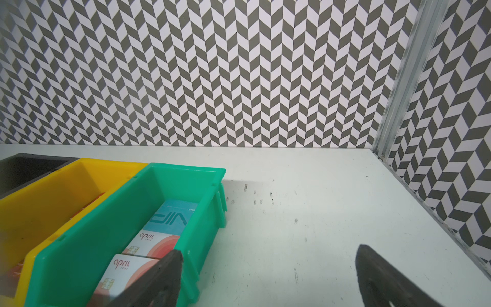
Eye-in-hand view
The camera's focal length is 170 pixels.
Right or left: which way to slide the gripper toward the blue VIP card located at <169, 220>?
left

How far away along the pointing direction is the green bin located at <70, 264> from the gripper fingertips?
~4.0 cm

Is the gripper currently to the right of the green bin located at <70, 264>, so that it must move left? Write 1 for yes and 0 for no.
1

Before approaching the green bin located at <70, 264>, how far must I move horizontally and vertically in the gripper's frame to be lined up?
17.5 cm left, then 7.0 cm down

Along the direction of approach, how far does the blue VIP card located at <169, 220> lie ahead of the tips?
~12.9 cm

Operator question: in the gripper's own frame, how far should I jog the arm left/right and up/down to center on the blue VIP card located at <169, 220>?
12.7 cm left, then 10.6 cm down

